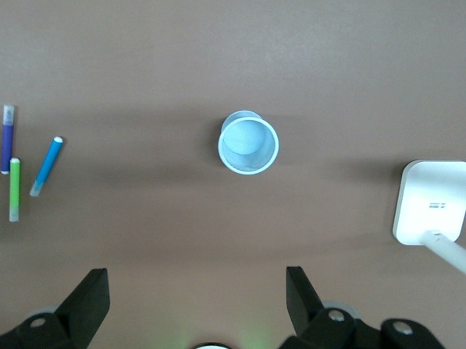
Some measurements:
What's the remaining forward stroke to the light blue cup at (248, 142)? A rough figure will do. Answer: Something like 39 cm.
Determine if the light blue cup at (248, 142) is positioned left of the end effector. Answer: no
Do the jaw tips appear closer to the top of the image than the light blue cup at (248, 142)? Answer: No.
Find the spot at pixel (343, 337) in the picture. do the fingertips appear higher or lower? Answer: The fingertips are higher in the picture.
